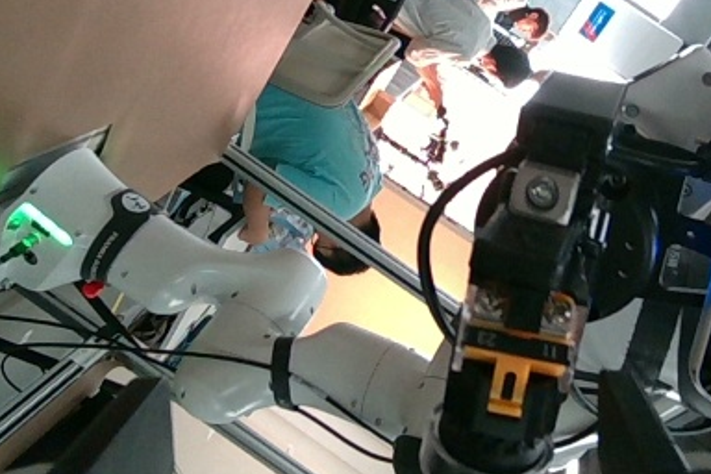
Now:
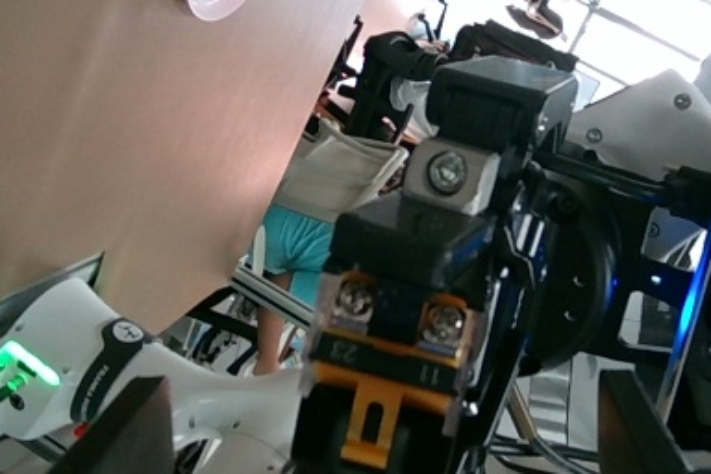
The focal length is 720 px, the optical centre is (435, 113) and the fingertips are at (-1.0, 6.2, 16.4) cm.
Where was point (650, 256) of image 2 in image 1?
[685, 213]
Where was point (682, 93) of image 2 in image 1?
[709, 71]
